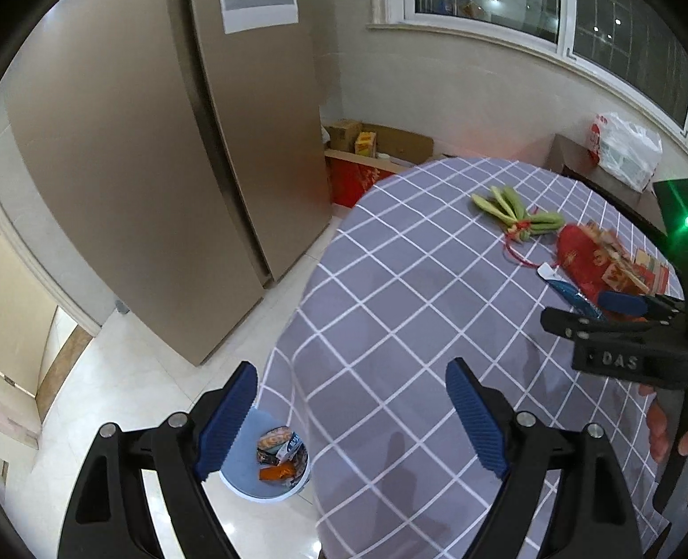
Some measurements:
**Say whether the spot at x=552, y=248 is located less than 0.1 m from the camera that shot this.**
No

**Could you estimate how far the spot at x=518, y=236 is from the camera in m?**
0.233 m

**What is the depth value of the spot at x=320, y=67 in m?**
1.068 m

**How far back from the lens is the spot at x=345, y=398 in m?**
0.162 m

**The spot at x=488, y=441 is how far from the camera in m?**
0.065 m

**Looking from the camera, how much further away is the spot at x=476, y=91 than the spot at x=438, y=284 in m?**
0.588 m

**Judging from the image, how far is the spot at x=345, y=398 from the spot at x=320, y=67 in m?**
1.469 m

